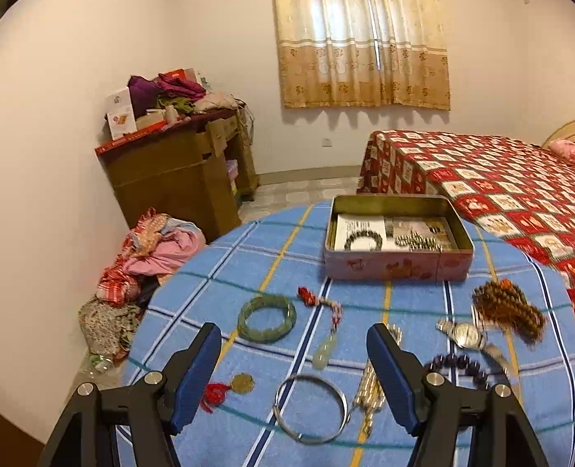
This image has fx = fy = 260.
Question: Give me the direct distance from the spot at pixel (187,122) to the spot at pixel (302,459). I need it in centimetres.
Answer: ~118.1 cm

Question: Range to the spot at pixel (391,81)? I need it in centimetres.
Answer: ~172.0 cm

Question: Tell me how far it is between the spot at pixel (319,76) and the spot at pixel (292,361). I need it in centimetres.
Answer: ~213.0 cm

Question: If I drew a straight line from the spot at pixel (268,327) to the spot at pixel (391,81), how long would it be? I need it in centimetres.
Answer: ~219.1 cm

Question: Is the spot at pixel (210,216) farther from the camera than the spot at pixel (187,122), or is it the other way around?
Answer: The spot at pixel (210,216)

Question: Say the depth of the spot at pixel (292,361). I need it in centimetres.
Answer: ~22.8 cm

Question: Give me the depth of the spot at pixel (319,76). I need it in centimetres.
Answer: ~179.1 cm

Question: What's the range from the camera to the spot at pixel (268,327)? I need it in centimetres.
Answer: ~26.8 cm

